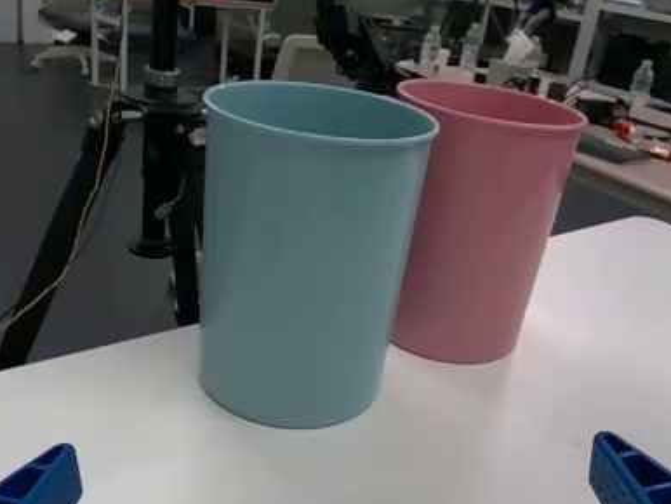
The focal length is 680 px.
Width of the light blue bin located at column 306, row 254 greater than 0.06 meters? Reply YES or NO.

YES

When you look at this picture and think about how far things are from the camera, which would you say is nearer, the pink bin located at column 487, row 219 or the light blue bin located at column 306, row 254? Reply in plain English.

Of the pink bin located at column 487, row 219 and the light blue bin located at column 306, row 254, the one in front from the camera's view is the light blue bin.

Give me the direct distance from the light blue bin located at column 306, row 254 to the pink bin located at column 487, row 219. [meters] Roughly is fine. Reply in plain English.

From the light blue bin located at column 306, row 254 to the pink bin located at column 487, row 219 it is 0.18 meters.

